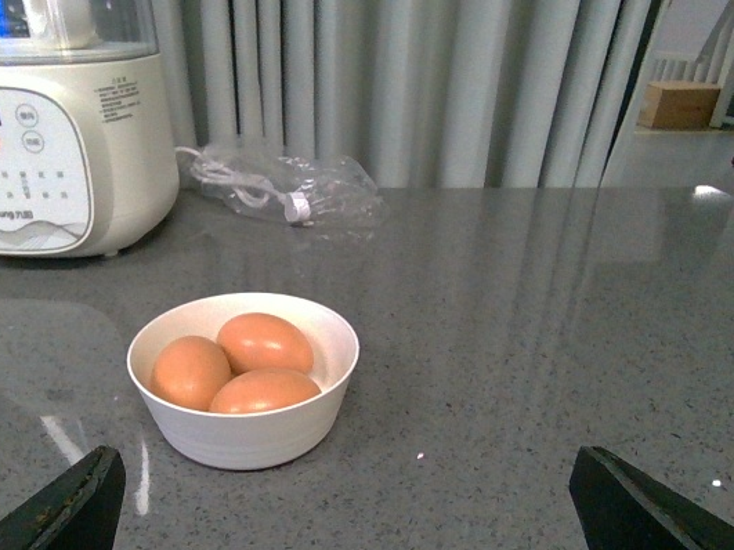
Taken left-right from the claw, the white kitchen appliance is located 20.2cm to the left.
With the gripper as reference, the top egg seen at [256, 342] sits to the left.
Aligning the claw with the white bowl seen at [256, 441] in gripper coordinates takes 2.5cm to the left and 9.5cm down.
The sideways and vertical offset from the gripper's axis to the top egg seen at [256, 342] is 2.9cm to the left and 8.2cm down.
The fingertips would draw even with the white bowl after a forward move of 11.7cm.
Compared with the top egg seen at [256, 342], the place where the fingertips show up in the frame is lower.
